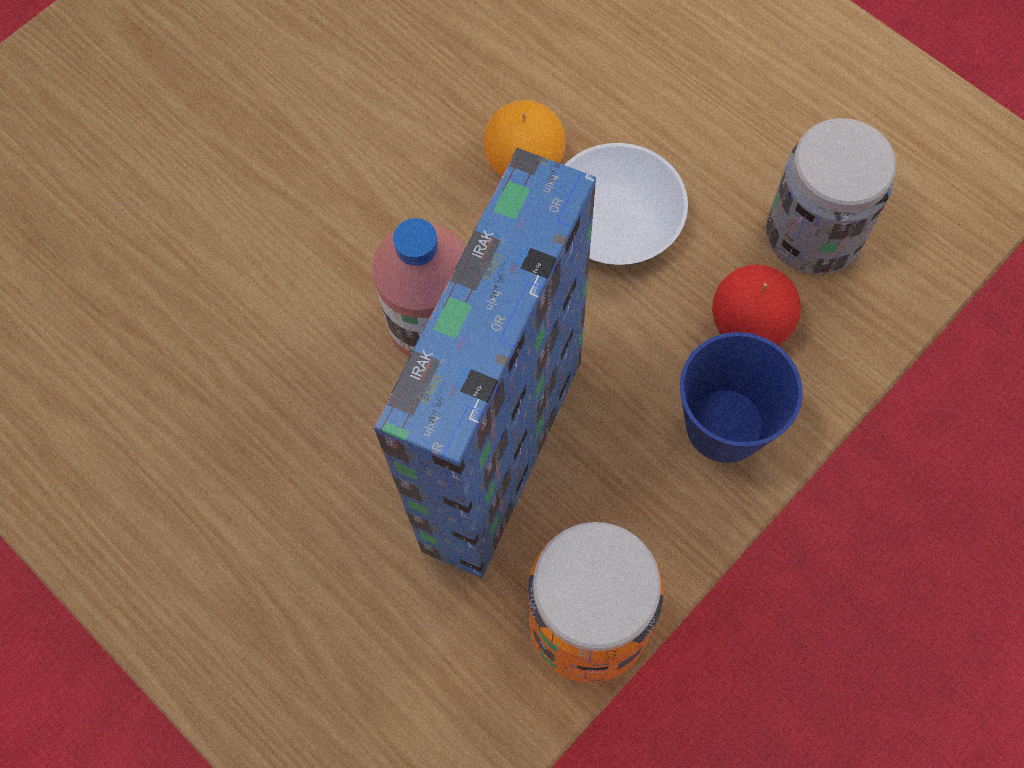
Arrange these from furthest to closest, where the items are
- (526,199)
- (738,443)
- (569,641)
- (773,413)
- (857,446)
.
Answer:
(857,446) → (773,413) → (738,443) → (569,641) → (526,199)

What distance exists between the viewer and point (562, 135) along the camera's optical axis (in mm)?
975

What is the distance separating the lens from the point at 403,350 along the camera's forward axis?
3.112ft

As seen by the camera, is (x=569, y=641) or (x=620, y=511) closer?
(x=569, y=641)

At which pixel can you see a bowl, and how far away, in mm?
[632, 202], 996 mm

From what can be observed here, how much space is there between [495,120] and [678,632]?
0.985m

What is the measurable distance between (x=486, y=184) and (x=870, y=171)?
12.17 inches

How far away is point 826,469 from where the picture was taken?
5.975ft

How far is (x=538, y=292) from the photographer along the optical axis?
2.179 feet

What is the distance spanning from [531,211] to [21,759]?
4.502ft

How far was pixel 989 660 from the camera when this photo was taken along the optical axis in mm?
1715

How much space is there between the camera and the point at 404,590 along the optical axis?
888 mm

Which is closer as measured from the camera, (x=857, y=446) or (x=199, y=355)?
(x=199, y=355)

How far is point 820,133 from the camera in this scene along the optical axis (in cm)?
89.0

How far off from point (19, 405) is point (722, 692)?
109.9cm

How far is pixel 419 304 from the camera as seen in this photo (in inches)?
33.85

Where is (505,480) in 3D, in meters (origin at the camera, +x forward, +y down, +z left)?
(0.811, 0.064, 0.004)

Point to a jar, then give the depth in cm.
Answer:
(593, 601), 74.4 cm

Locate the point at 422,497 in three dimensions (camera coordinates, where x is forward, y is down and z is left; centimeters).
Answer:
(73.6, 6.8, 5.4)
